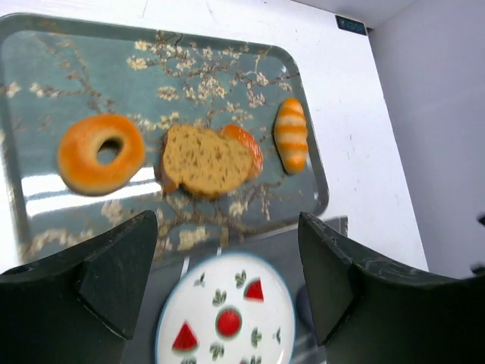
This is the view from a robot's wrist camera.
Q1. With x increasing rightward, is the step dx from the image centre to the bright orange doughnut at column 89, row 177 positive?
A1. no

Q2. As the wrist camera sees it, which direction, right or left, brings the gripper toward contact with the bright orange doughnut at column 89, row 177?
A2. left

